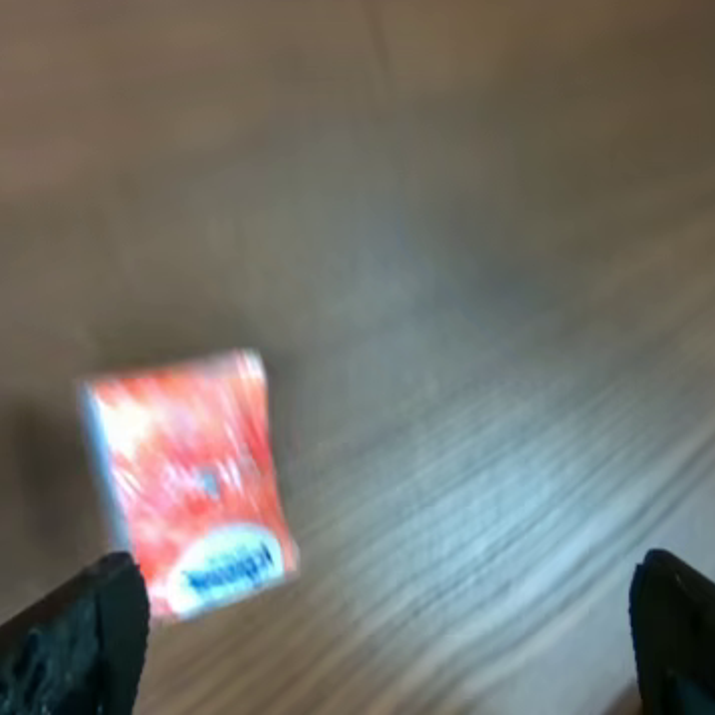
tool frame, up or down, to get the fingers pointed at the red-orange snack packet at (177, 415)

You'd move down.

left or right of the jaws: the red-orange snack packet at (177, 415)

My answer: left.

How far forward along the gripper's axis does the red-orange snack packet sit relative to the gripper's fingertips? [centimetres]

The red-orange snack packet: 9.6 cm.

